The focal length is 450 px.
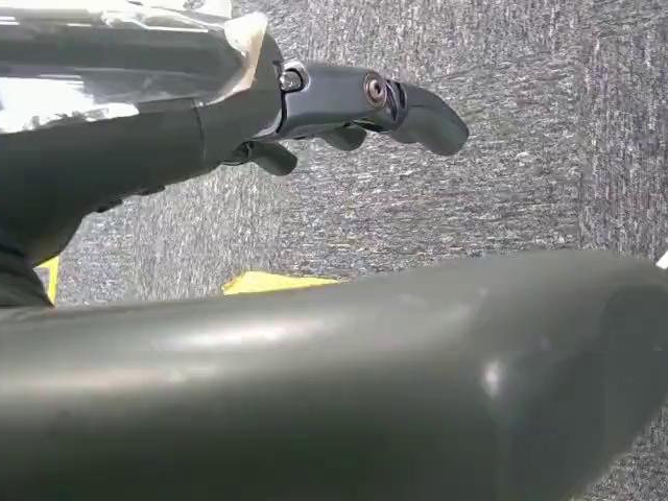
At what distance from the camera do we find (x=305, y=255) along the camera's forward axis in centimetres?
59.8

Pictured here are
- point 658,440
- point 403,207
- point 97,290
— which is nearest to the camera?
point 658,440

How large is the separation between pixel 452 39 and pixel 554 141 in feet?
0.56

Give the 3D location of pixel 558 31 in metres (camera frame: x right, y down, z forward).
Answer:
(0.232, -0.225, 0.446)

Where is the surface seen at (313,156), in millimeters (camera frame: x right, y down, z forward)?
(-26, -126, 598)

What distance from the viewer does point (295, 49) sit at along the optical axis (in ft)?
2.05

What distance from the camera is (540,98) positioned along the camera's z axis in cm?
45.2

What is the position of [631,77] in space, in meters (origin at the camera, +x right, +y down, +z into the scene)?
(0.285, -0.166, 0.410)

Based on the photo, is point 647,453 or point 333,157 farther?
point 333,157

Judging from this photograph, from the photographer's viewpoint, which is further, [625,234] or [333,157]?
[333,157]

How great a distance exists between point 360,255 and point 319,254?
60mm

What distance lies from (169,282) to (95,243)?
0.699 feet

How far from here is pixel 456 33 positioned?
503 mm

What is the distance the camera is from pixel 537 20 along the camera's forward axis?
1.503 ft

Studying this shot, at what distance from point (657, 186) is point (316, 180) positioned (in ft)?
1.25

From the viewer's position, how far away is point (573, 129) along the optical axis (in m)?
0.43

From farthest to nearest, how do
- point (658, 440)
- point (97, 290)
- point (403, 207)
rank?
point (97, 290) > point (403, 207) > point (658, 440)

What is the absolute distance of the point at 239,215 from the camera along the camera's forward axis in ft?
2.17

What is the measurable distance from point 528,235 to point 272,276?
336 millimetres

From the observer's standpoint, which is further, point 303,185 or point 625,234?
point 303,185

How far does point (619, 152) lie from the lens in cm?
41.2

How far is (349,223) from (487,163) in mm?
183

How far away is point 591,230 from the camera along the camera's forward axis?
422mm
